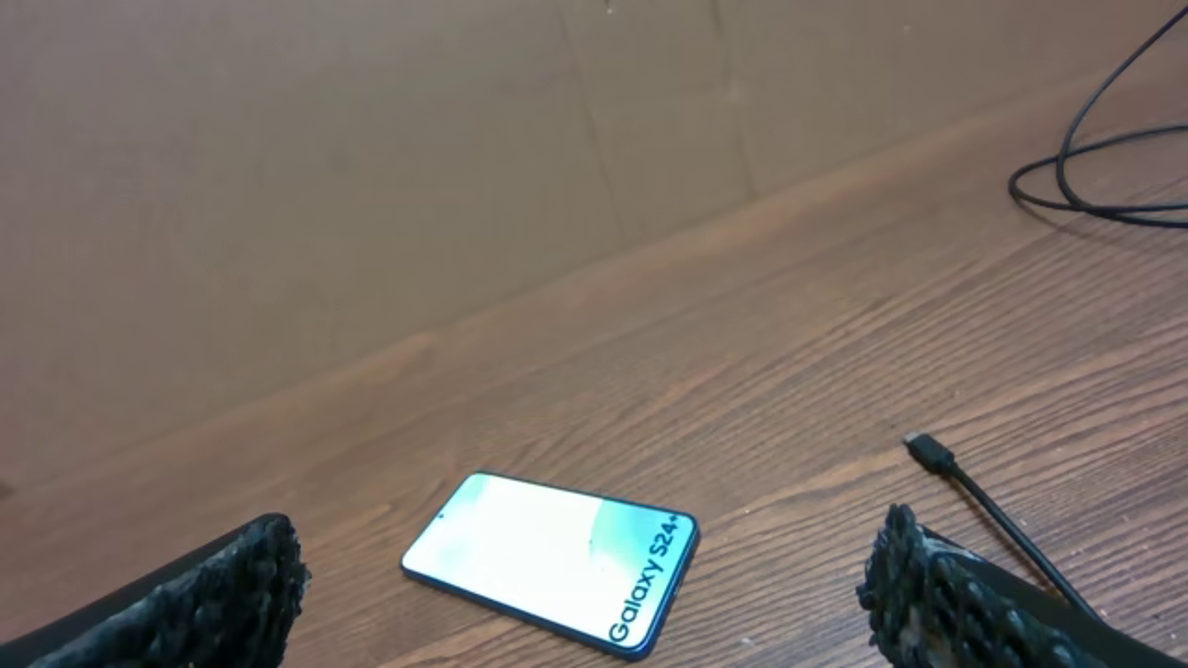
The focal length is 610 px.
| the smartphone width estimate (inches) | 2.9 |
